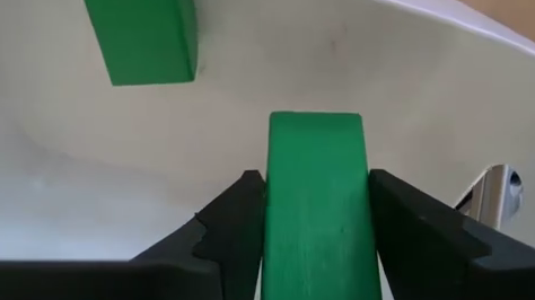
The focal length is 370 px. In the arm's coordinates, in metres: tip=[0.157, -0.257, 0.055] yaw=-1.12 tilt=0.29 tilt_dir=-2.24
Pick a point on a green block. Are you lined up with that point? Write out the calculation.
Green block: at (319, 213)
Going straight down, the gripper lands at: (312, 188)
Error right in the picture ≈ -0.003 m
Error up in the picture ≈ 0.008 m (as if seen from straight overhead; perspective puts the point's pixel below the landing spot)
Picture right, in the arm's axes = (cos(yaw), sin(yaw)) = (cos(-1.12), sin(-1.12)) = (0.436, -0.900)
Picture up, in the arm's axes = (-sin(yaw), cos(yaw)) = (0.900, 0.436)
Move = error right · picture right + error up · picture up = -0.003 · (0.436, -0.900) + 0.008 · (0.900, 0.436) = (0.006, 0.006) m
Target = tip + move = (0.157, -0.257) + (0.006, 0.006) = (0.163, -0.251) m
Length of the move = √(0.006² + 0.006²) = 0.008 m
Lined up (within 0.02 m)? 0.008 < 0.02, so yes
